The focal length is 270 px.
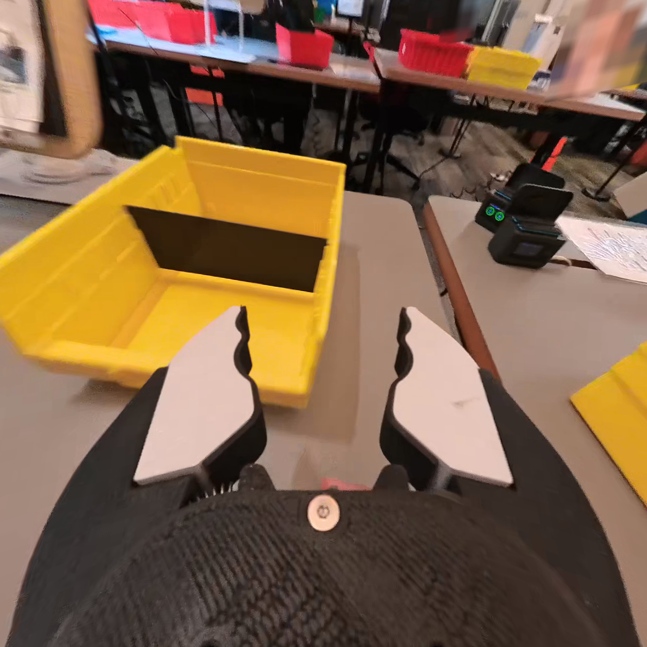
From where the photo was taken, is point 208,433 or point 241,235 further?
point 241,235

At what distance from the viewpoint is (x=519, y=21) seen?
3.79 meters

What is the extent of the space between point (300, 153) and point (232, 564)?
2.41 m

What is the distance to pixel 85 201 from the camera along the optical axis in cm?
22.4

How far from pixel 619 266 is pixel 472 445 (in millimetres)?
582

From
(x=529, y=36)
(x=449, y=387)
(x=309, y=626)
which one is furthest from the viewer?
(x=529, y=36)

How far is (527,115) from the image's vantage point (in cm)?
131.1

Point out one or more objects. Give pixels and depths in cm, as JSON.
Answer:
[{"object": "black divider", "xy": [231, 248], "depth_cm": 28.6}, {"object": "paper sheet", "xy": [609, 245], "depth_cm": 47.4}, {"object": "yellow bin", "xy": [84, 273], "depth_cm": 22.4}]

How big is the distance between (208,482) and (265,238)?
0.801ft

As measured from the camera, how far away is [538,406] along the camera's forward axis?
0.25 metres

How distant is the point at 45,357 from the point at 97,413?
0.06m

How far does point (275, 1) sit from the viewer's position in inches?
55.43

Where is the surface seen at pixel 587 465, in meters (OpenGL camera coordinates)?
(0.215, -0.116, -0.221)

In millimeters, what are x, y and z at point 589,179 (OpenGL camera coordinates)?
(2909, 1574, -2972)

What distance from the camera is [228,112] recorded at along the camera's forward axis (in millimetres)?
1636

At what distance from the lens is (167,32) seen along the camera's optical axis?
1.25 metres

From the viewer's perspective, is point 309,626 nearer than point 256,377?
Yes

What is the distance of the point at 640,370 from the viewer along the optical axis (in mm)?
202
